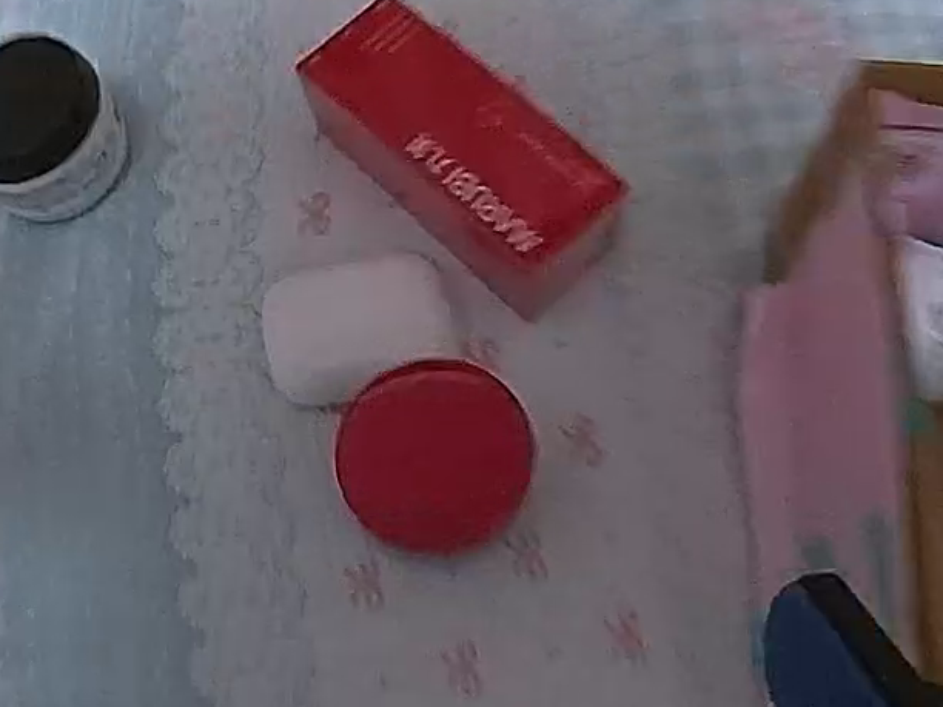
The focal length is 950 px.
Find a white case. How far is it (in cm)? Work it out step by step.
Location: (358, 324)
Endpoints: (266, 356), (446, 298)
Apparent size = sqrt((446 - 266)**2 + (356 - 298)**2) = 189 px
Physical size ~ 5.7 cm
Depth = focal length * physical size / apparent size = 950 * 5.7 / 189 = 28.7 cm
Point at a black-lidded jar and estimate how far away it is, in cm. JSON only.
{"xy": [36, 127], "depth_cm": 28.6}
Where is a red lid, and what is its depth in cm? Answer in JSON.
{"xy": [436, 456], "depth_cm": 24.3}
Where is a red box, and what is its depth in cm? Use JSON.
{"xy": [456, 153], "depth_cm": 26.9}
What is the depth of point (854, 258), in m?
0.20
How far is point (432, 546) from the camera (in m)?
0.24
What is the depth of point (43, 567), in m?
0.28
